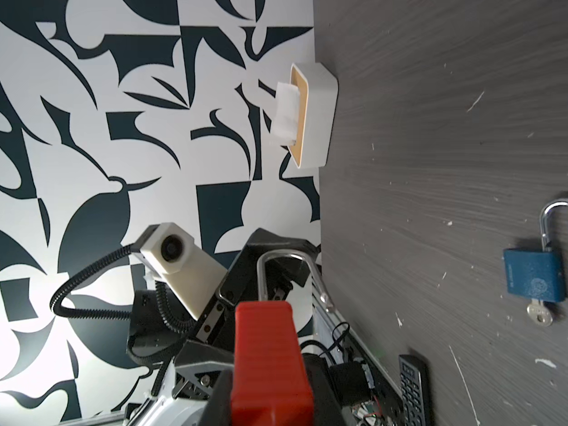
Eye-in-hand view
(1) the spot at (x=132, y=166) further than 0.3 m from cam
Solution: yes
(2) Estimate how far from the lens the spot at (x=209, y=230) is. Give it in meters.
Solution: 0.751 m from the camera.
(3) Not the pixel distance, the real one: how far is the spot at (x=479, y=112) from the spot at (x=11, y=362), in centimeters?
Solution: About 99.4 cm, straight-line.
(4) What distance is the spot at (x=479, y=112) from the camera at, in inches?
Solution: It's roughly 11.4 in from the lens.
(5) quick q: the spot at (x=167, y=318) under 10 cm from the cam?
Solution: no
